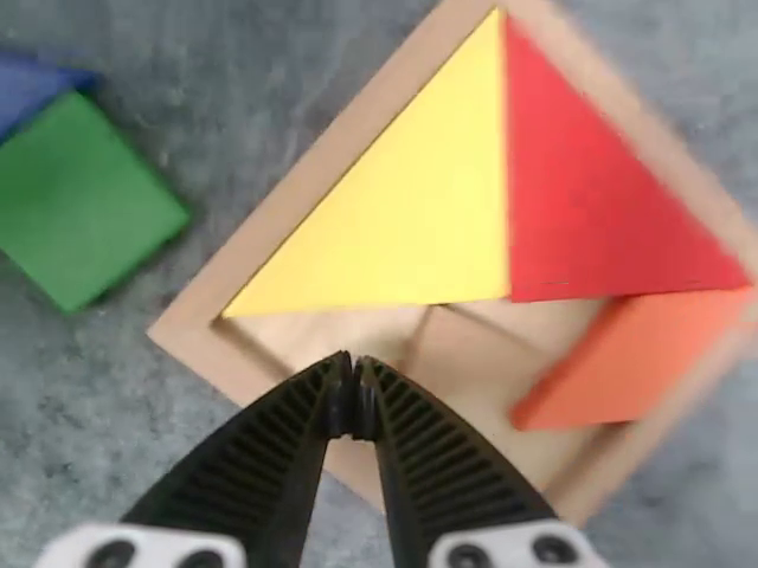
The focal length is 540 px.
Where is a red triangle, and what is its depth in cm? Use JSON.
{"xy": [598, 230], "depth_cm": 14.4}
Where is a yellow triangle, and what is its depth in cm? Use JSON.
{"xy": [409, 230], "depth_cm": 13.7}
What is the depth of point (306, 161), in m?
0.13
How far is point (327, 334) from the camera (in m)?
0.14
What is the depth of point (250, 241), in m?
0.13
